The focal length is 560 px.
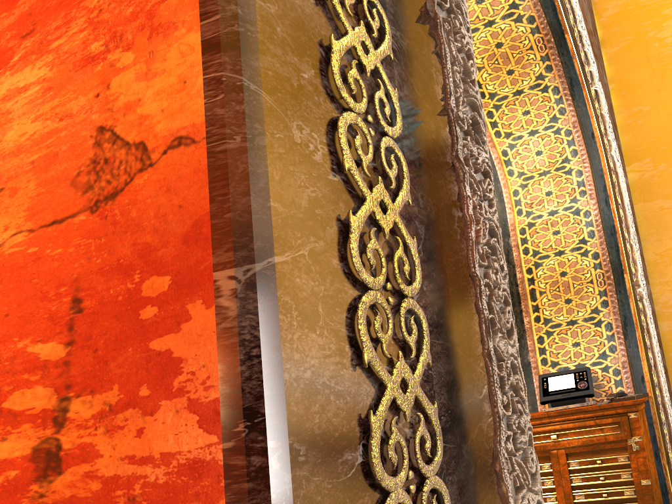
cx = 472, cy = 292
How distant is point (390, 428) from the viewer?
37.1 inches

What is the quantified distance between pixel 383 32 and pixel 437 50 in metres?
0.14

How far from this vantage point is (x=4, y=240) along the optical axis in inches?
37.8

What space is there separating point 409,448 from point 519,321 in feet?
13.8

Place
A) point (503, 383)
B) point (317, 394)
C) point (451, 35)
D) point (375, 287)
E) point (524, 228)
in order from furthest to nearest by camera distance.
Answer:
point (524, 228)
point (451, 35)
point (503, 383)
point (375, 287)
point (317, 394)

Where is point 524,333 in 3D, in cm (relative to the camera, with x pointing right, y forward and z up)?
(50, 513, -38)

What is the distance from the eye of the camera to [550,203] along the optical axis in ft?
17.0

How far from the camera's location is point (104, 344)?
0.82 m

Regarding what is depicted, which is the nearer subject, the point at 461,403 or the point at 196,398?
the point at 196,398

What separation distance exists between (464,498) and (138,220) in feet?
2.62

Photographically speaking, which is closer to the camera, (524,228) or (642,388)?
(642,388)

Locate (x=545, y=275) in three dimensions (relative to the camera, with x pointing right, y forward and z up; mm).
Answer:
(677, 5117, 154)

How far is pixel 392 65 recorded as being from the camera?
1.28 metres

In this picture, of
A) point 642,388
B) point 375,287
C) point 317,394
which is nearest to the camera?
point 317,394

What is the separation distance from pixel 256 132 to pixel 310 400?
39 cm

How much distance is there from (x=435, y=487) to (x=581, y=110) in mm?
4440

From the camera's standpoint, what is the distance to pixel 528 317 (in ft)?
16.8

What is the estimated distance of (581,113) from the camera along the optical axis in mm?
4911

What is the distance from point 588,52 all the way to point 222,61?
4.32 meters

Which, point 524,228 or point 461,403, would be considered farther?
point 524,228

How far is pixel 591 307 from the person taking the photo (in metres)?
4.91

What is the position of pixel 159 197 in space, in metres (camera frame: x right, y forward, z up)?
(-0.46, 0.81, 0.14)

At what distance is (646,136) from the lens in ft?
22.8
